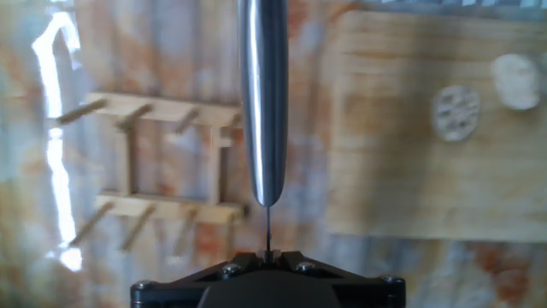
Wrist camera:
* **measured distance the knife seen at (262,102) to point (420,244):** 38.4 cm
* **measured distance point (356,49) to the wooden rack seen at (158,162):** 23.7 cm
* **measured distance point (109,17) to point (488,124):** 39.1 cm
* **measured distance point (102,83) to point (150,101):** 5.3 cm
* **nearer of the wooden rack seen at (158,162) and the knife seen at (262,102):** the knife
